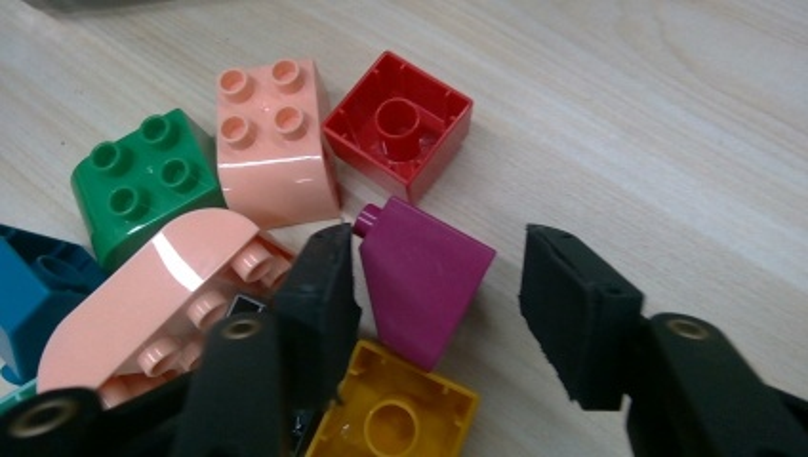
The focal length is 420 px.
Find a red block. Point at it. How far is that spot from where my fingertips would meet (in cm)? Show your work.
Where the fingertips would meet: pixel (436, 252), depth ≈ 11.2 cm
Red block: pixel (399, 120), depth ≈ 12.9 cm
Forward = object depth - fingertip depth = 12.9 - 11.2 = 1.7 cm
Right of the fingertips ≈ -1.0 cm
Down from the fingertips ≈ -4.0 cm
Total distance = sqrt(forward^2 + right^2 + down^2) = sqrt(1.7^2 + (-1.0)^2 + (-4.0)^2) = 4.5 cm
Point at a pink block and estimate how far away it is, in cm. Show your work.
Location: (277, 166)
Edge pixels: (265, 67), (282, 224)
Size in pixels = sqrt((282 - 265)^2 + (224 - 67)^2) = 158 px
Real size ≈ 4.9 cm
Depth = focal length * real size / size in pixels = 420 * 4.9 / 158 = 13.0 cm
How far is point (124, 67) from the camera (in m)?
0.157
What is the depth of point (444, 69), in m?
0.147
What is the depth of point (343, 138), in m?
0.129
